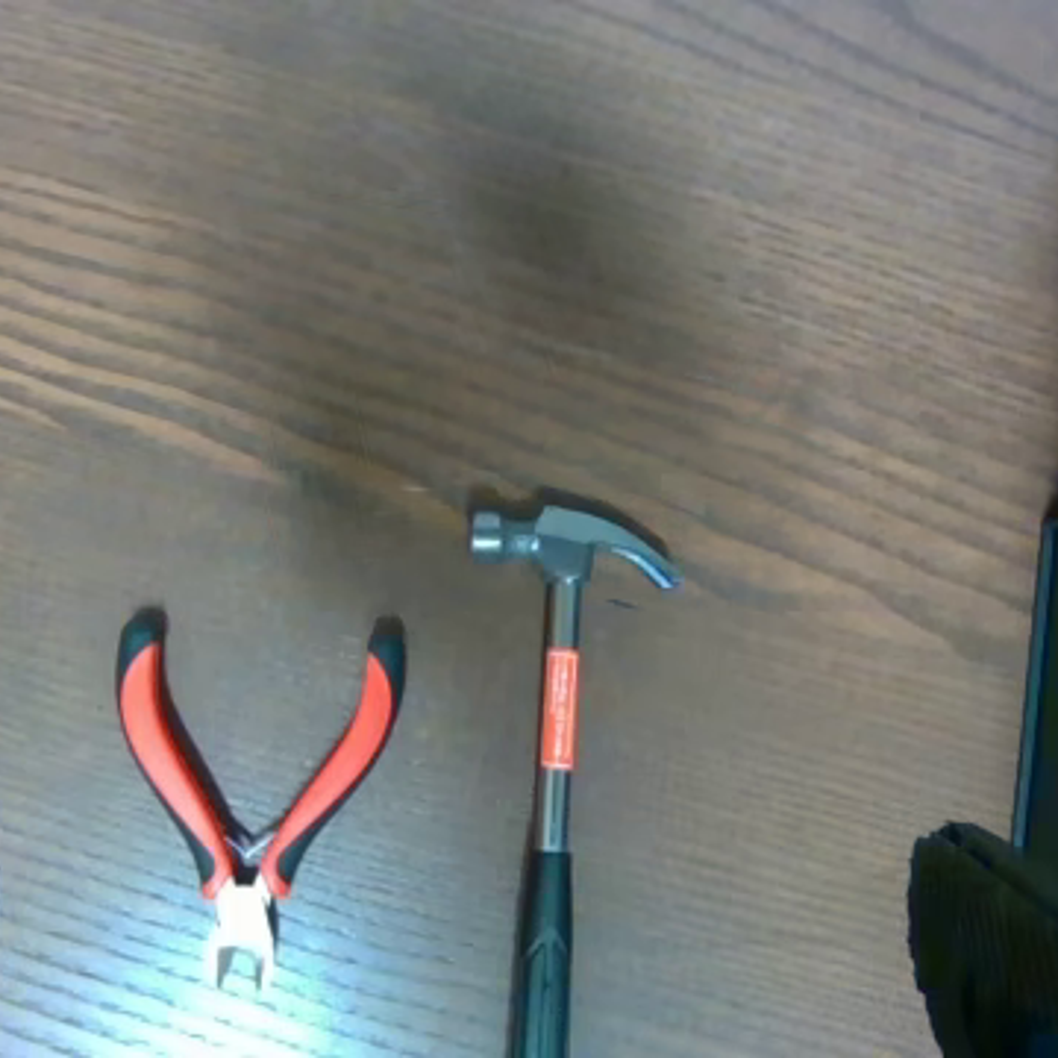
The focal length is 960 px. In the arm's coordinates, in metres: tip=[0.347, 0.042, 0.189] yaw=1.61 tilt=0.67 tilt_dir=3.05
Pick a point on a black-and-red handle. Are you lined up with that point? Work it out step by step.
Black-and-red handle: at (354, 753)
Where the gripper would land if lowered straight down: (384, 778)
Gap right in the picture ~ -0.009 m
Gap up in the picture ~ 0.007 m
Picture right, in the arm's axes = (cos(yaw), sin(yaw)) = (cos(1.61), sin(1.61)) = (-0.039, 0.999)
Picture up, in the arm's axes = (-sin(yaw), cos(yaw)) = (-0.999, -0.039)
Move = gap right * picture right + gap up * picture up = -0.009 * (-0.039, 0.999) + 0.007 * (-0.999, -0.039) = (-0.007, -0.009) m
Target = tip + move = (0.347, 0.042) + (-0.007, -0.009) = (0.340, 0.033) m
Length of the move = sqrt((-0.007)**2 + (-0.009)**2) = 0.011 m
Lined up (within 0.02 m)? 0.011 < 0.02, so yes
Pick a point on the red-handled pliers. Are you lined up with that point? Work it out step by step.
Red-handled pliers: at (245, 862)
Where the gripper would land if lowered straight down: (384, 778)
Gap right in the picture ~ -0.040 m
Gap up in the picture ~ -0.023 m
Picture right, in the arm's axes = (cos(yaw), sin(yaw)) = (cos(1.61), sin(1.61)) = (-0.039, 0.999)
Picture up, in the arm's axes = (-sin(yaw), cos(yaw)) = (-0.999, -0.039)
Move = gap right * picture right + gap up * picture up = -0.040 * (-0.039, 0.999) + (-0.023) * (-0.999, -0.039) = (0.025, -0.039) m
Target = tip + move = (0.347, 0.042) + (0.025, -0.039) = (0.372, 0.003) m
Length of the move = sqrt(0.025**2 + (-0.039)**2) = 0.046 m
Lined up (within 0.02 m)? 0.046 >= 0.02, so no
